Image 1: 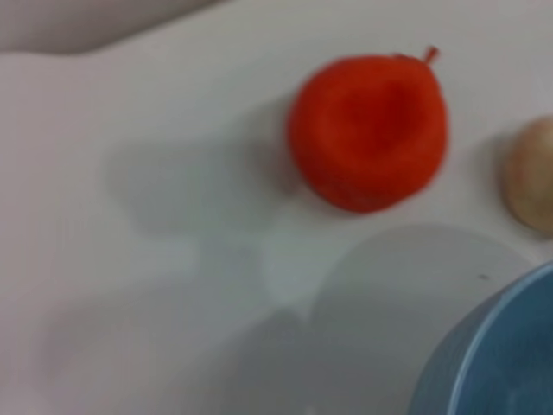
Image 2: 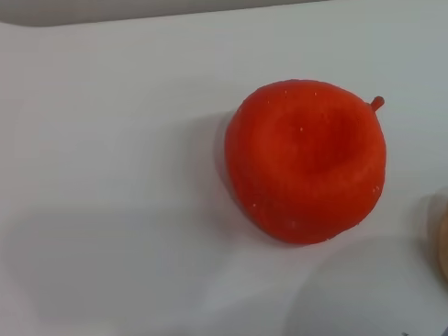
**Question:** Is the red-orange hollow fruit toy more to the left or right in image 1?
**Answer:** right

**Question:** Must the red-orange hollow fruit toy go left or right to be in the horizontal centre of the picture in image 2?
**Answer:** left

